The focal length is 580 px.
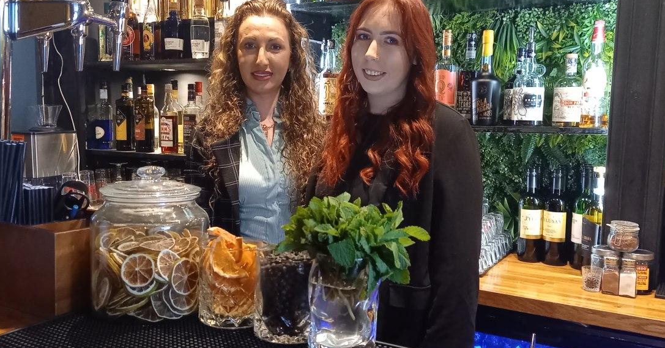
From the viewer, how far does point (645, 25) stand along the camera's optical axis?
1.70 metres

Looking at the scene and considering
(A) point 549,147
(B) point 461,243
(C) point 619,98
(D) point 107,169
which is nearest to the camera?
(B) point 461,243

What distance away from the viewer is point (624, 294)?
1.68 metres

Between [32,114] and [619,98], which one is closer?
[619,98]

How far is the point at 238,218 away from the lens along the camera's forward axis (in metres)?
1.78

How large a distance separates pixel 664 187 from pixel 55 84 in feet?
9.51

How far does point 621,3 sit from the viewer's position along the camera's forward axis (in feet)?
5.67

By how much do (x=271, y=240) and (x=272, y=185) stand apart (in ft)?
0.55

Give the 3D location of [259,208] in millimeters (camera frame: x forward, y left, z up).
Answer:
(1782, 224, -106)

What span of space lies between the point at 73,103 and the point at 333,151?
2177 mm

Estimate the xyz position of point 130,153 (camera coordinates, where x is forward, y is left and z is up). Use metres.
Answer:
(2.90, 1.00, 0.10)

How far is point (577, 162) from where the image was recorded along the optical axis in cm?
213

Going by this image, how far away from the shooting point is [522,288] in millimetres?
1722

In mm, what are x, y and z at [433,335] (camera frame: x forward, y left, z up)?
(1313, -227, -364)

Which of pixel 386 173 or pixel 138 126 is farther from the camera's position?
pixel 138 126

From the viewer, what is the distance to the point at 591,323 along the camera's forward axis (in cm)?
156

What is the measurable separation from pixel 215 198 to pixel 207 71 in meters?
1.30

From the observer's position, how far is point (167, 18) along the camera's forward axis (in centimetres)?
284

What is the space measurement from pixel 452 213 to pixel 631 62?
0.84 metres

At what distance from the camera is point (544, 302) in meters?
1.61

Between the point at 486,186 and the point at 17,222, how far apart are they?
175cm

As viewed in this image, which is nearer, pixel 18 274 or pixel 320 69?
pixel 18 274

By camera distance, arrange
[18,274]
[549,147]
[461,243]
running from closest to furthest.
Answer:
[18,274]
[461,243]
[549,147]
